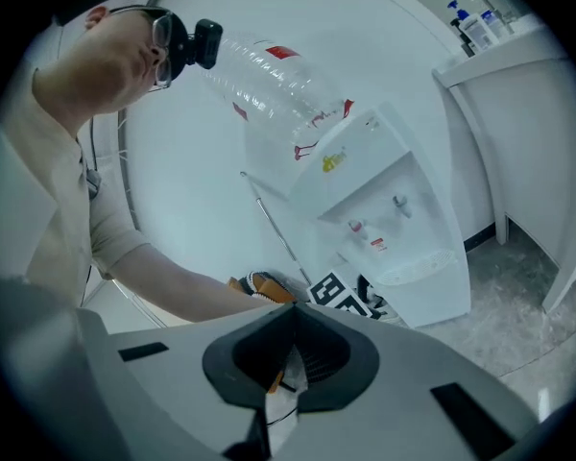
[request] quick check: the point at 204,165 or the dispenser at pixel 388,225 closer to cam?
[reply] The dispenser at pixel 388,225
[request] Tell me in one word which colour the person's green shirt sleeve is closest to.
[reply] Beige
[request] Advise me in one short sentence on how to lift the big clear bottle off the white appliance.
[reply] Grip it firmly with both hands and lift it straight off, keeping its neck upright afterwards if any water remains.
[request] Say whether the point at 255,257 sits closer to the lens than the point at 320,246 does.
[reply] No
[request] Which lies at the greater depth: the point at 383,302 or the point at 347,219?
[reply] The point at 383,302
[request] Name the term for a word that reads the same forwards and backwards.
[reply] A palindrome
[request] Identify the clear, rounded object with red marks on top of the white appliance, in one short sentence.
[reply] It is a large, clear plastic water bottle.
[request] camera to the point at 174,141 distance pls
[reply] About 766 mm
